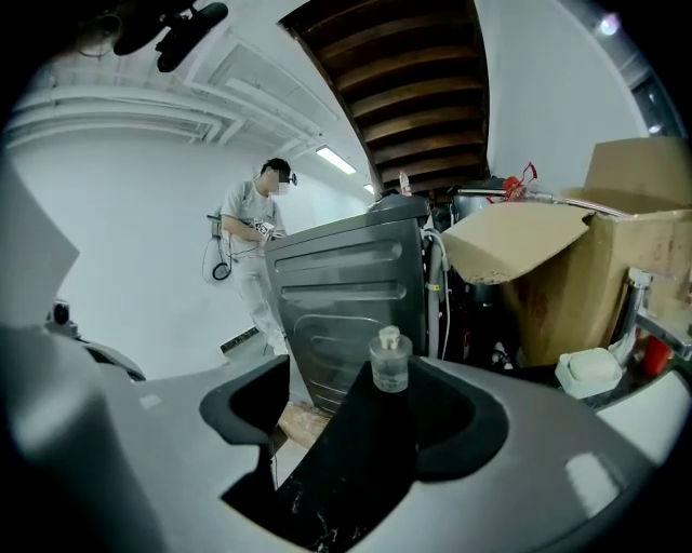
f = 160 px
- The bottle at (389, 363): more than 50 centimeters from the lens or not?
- no
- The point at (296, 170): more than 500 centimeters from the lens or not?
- no
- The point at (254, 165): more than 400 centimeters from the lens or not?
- no
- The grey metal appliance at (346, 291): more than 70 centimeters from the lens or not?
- no
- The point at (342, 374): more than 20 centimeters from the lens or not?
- yes
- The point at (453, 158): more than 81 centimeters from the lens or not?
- yes
